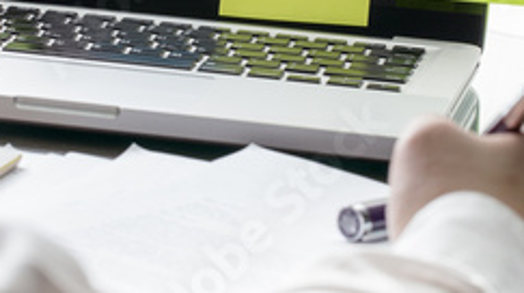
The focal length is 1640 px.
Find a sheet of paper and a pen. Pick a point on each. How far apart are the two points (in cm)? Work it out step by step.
Sheet of paper: at (208, 229), depth ≈ 61.7 cm
Pen: at (378, 210), depth ≈ 61.4 cm
Gap across the image ≈ 6.4 cm
Depth gap = 61.7 − 61.4 = 0.3 cm
Total distance = √(gap across the image² + depth gap²) = √(6.4² + 0.3²) = 6.4 cm
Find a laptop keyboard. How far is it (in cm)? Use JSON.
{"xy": [139, 44], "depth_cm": 78.2}
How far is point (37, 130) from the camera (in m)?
0.73
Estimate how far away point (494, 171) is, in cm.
56.1
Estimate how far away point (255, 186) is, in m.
0.65
